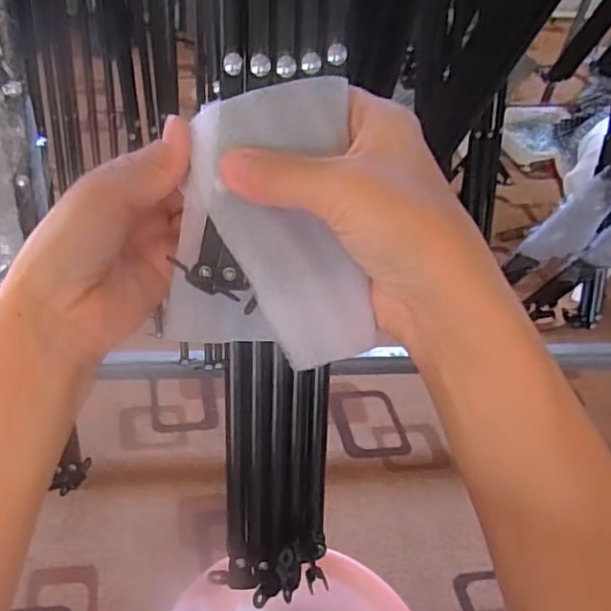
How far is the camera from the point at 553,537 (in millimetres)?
220

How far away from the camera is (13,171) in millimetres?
313

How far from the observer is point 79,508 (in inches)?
37.89

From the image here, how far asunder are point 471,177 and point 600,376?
90.8cm

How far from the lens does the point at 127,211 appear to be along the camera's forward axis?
24.2cm

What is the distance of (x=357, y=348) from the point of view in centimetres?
23.8

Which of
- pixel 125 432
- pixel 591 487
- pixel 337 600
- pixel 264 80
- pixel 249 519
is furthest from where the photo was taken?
pixel 125 432

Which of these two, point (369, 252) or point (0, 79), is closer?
point (369, 252)

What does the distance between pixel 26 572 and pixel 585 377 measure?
1.303 metres

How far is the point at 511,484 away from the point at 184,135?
0.191 metres

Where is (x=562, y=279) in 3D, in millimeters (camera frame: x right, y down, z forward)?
(313, -26, 796)

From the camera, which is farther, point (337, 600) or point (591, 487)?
point (337, 600)

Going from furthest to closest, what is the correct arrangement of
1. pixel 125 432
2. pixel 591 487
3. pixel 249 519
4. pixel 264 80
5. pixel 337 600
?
pixel 125 432, pixel 337 600, pixel 249 519, pixel 264 80, pixel 591 487

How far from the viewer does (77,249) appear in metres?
0.229

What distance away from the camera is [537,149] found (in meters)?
2.385

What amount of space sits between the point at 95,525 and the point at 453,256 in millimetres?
938

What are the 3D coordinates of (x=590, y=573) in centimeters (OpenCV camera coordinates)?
(10.2, 9.7, 21.4)

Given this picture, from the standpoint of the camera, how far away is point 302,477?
29.3cm

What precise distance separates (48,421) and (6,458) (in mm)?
22

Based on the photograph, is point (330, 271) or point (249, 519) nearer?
point (330, 271)

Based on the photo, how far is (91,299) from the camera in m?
0.235

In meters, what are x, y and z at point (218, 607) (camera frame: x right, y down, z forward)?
(-0.124, 0.440, 0.787)

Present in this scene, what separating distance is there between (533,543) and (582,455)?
0.124 feet
